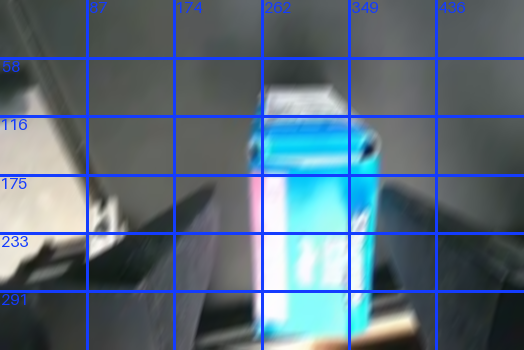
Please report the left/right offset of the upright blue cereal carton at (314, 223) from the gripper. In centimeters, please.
right: 0.2 centimetres
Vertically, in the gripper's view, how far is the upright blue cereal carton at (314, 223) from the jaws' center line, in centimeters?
down: 0.8 centimetres
